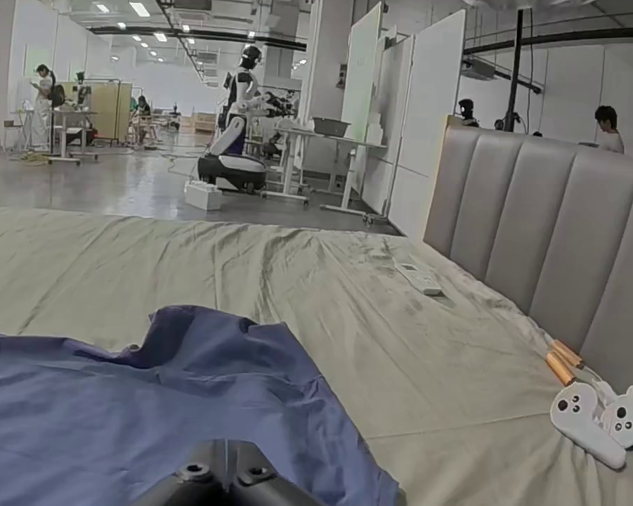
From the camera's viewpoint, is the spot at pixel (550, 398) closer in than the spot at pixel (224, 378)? nope
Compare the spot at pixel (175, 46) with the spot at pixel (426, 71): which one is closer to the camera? the spot at pixel (426, 71)
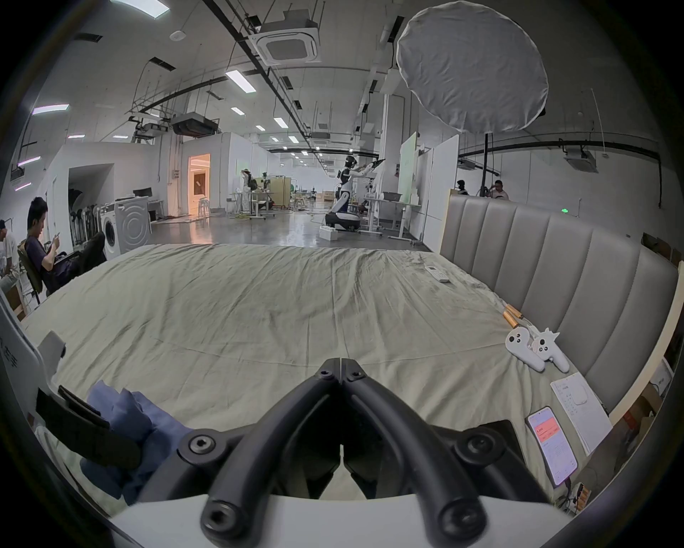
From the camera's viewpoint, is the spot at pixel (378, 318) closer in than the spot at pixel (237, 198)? yep
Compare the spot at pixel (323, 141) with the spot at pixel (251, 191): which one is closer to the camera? the spot at pixel (251, 191)
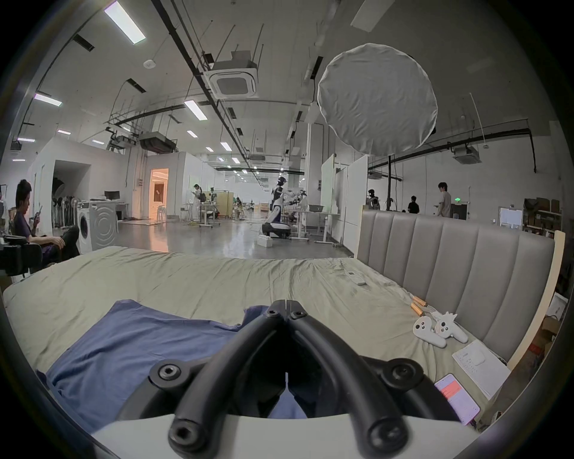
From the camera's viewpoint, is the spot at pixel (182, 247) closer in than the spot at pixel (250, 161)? yep
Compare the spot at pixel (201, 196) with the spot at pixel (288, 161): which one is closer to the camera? the spot at pixel (201, 196)
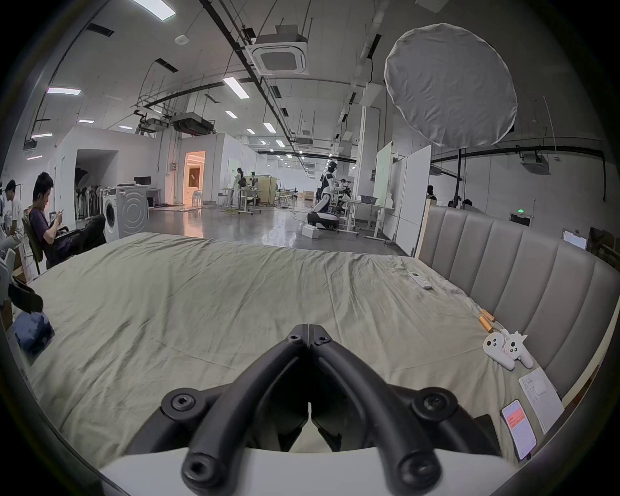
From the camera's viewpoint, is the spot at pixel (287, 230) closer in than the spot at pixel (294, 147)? yep
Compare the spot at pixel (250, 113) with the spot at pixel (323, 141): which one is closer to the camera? the spot at pixel (250, 113)
